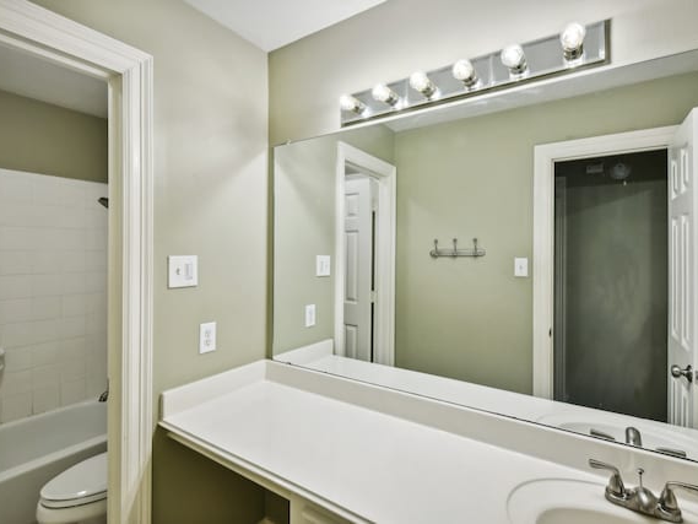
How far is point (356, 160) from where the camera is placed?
152 cm

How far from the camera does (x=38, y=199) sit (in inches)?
90.7

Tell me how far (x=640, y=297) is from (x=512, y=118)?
639 mm

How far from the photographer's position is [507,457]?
3.61 ft

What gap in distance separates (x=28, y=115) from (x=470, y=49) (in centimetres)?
259

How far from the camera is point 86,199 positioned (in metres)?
2.53

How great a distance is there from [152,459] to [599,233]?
165cm

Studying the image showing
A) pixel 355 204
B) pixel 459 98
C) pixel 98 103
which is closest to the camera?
pixel 459 98

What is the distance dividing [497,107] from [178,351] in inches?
56.2

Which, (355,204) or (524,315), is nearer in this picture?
(524,315)

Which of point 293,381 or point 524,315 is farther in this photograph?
point 293,381

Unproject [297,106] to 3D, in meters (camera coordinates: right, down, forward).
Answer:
(-0.24, -0.71, 1.68)

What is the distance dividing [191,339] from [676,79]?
171cm

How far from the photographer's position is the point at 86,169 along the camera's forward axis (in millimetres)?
2533

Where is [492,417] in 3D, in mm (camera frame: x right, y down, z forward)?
(446, 486, 1168)

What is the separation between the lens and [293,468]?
1013mm

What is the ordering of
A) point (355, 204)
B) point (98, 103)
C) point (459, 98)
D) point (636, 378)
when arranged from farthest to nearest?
point (98, 103) → point (355, 204) → point (459, 98) → point (636, 378)

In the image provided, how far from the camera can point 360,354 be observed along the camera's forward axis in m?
1.55

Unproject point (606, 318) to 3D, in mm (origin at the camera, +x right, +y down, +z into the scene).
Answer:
(720, 158, 1058)

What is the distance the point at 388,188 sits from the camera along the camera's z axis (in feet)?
4.69

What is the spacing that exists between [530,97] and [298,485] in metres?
1.30

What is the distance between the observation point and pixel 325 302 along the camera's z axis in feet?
5.50

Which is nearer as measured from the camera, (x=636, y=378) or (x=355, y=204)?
(x=636, y=378)
